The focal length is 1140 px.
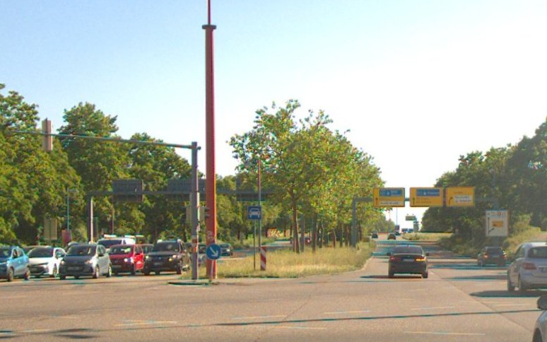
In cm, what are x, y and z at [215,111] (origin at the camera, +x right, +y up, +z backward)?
(-241, 236, -4863)

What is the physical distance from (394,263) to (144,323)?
30.0 metres

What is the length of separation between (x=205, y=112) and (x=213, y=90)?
3.12 ft

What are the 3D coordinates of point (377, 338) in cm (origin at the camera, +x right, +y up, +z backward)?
(170, -262, -1858)

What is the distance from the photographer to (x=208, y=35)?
4870 cm

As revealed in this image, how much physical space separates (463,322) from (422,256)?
2903 centimetres

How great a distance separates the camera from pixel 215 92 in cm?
4868

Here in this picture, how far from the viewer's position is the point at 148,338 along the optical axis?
18.7 metres

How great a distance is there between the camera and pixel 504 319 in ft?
76.2

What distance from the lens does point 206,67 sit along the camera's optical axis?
160 ft

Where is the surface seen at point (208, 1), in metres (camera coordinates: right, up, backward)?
(-2.70, 6.73, -48.78)

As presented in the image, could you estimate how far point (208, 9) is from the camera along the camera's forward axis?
160ft

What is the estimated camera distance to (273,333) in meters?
19.5

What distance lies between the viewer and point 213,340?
18196 millimetres

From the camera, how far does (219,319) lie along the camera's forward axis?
23090 millimetres
